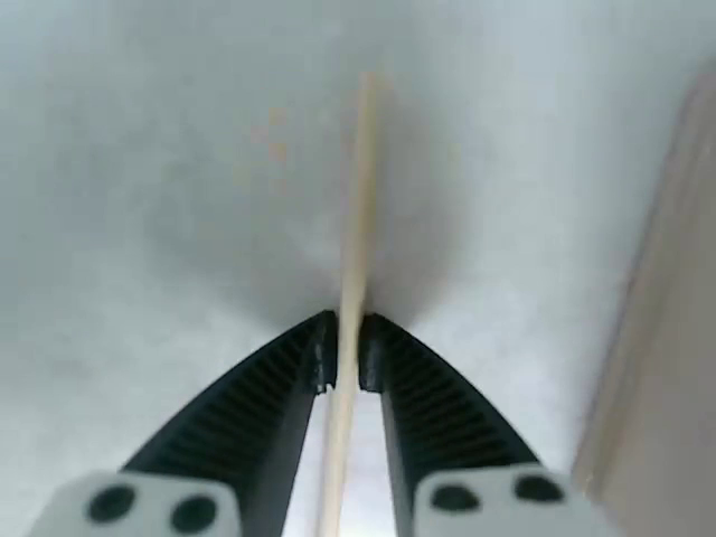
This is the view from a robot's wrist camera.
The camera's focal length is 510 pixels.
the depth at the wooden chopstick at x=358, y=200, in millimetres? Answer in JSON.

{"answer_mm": 133}

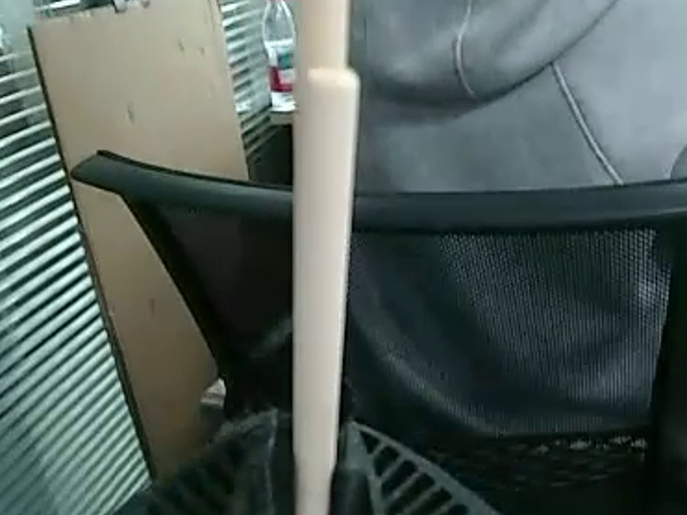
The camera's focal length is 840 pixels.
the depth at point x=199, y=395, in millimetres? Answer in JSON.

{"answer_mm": 1078}

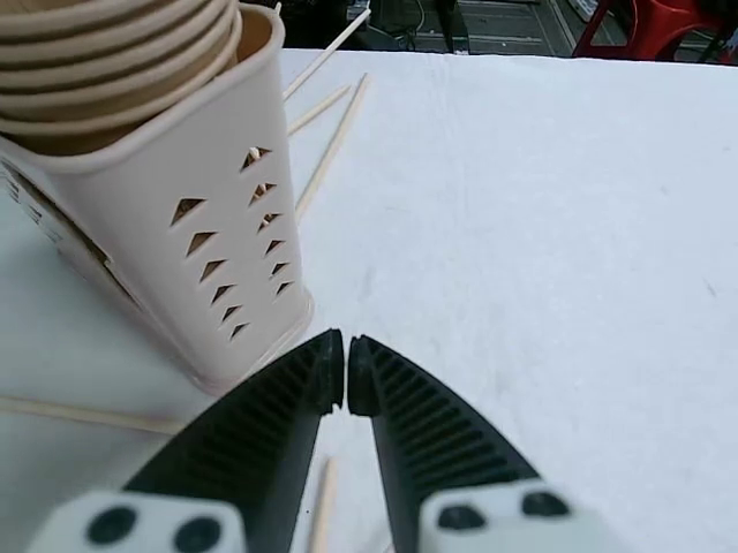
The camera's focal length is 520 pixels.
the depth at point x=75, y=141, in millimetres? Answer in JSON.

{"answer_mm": 118}

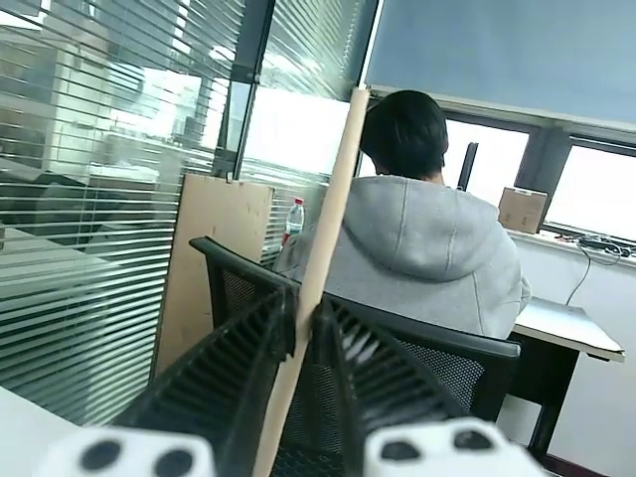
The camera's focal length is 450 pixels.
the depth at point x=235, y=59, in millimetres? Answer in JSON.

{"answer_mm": 1161}

